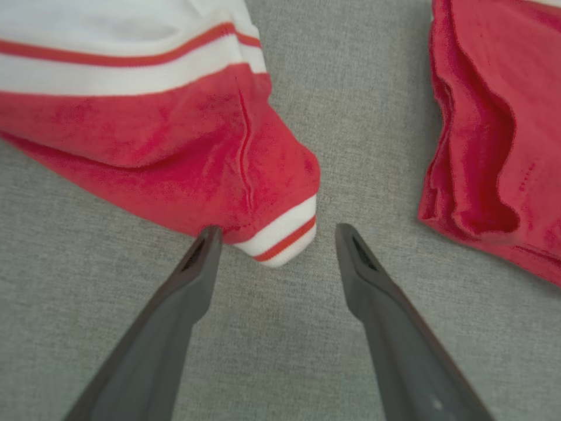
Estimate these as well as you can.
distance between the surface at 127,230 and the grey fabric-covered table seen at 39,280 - 4.2 cm
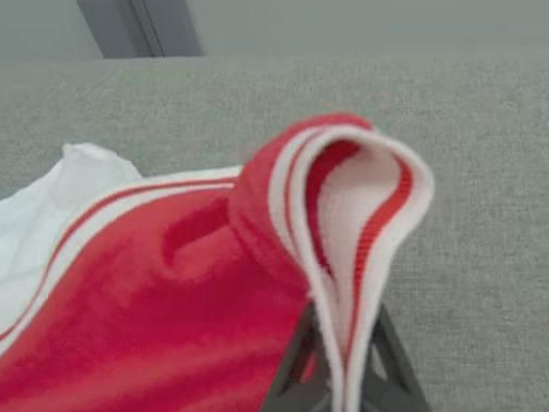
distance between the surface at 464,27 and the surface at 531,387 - 50.4 cm
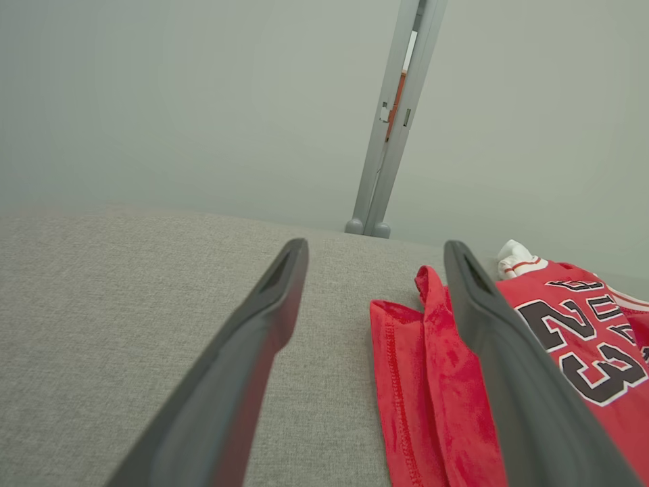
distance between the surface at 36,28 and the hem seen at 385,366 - 75.2 cm
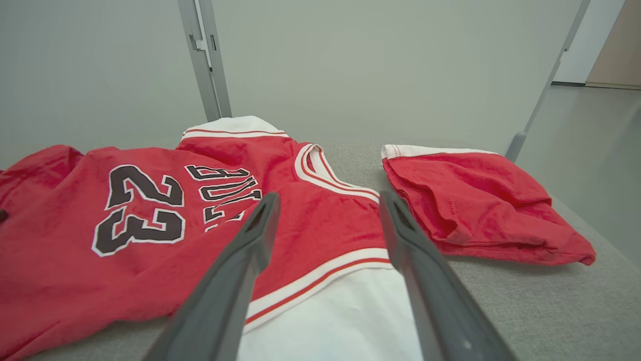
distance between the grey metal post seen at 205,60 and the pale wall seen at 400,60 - 52.4 cm
